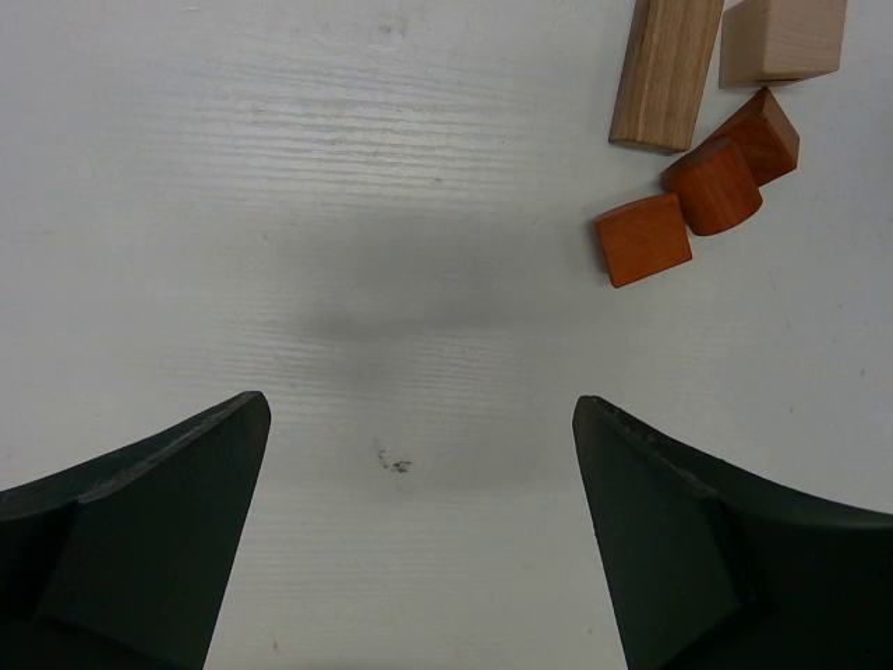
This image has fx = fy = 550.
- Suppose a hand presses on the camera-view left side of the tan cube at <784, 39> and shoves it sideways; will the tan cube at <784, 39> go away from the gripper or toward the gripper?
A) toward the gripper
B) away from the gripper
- B
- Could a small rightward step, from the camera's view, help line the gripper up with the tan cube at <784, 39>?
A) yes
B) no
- A
